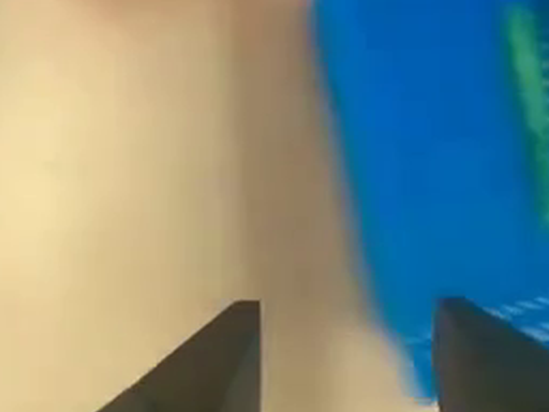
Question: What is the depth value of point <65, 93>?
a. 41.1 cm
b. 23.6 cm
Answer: b.

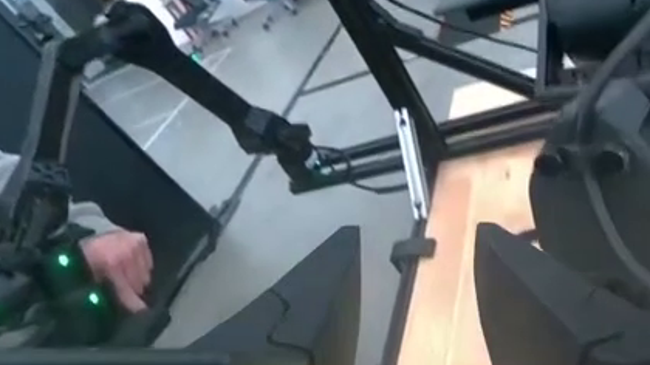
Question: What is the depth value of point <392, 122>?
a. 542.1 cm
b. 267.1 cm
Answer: b.

